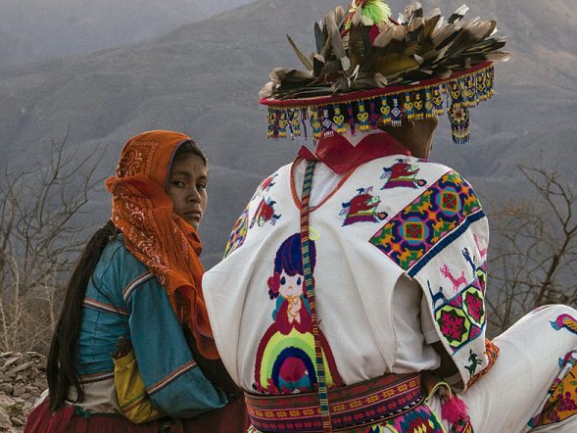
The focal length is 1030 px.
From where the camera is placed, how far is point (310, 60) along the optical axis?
2399mm

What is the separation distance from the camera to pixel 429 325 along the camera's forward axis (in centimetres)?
212

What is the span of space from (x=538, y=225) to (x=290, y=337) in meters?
5.42

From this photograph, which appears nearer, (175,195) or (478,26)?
(478,26)

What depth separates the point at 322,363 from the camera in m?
2.11

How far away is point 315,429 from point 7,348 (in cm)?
469

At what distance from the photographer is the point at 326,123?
2304mm

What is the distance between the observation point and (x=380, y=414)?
2105mm

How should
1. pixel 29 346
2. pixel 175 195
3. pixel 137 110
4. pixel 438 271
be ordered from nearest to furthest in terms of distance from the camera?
1. pixel 438 271
2. pixel 175 195
3. pixel 29 346
4. pixel 137 110

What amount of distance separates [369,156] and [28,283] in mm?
6056

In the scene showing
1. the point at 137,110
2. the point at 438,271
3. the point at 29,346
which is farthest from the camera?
the point at 137,110

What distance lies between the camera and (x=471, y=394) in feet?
7.45

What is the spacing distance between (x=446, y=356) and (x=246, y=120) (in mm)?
52301

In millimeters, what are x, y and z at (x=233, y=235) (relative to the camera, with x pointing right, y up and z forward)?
(-125, -44, 2400)

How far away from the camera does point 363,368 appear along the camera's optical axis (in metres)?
2.09

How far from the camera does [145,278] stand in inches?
125

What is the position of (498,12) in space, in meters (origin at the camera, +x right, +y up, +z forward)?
(14.65, 14.29, 71.59)

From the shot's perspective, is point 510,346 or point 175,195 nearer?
point 510,346

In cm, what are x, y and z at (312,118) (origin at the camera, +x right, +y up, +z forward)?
(6, 22, 233)

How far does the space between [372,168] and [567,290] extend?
5.93 m

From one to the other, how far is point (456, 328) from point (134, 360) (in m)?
1.37

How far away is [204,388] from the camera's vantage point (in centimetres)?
315
